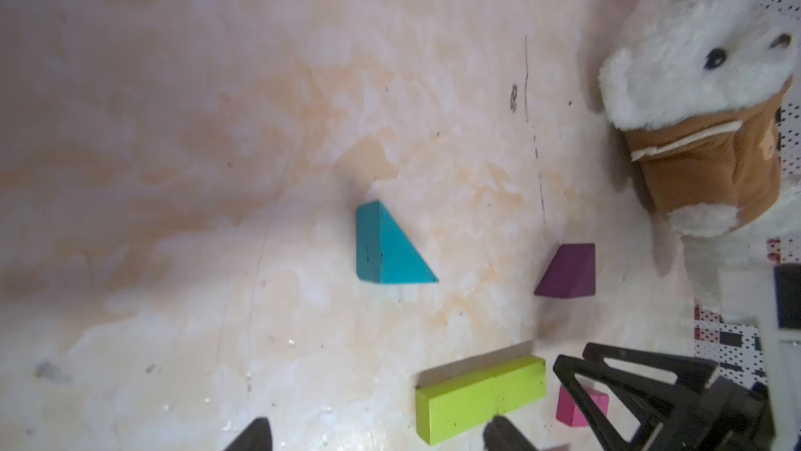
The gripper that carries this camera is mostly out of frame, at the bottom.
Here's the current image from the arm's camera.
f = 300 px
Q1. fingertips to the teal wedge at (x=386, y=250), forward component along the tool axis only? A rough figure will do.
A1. about 0.08 m

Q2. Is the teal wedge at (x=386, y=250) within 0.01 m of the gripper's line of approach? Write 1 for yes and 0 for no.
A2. 0

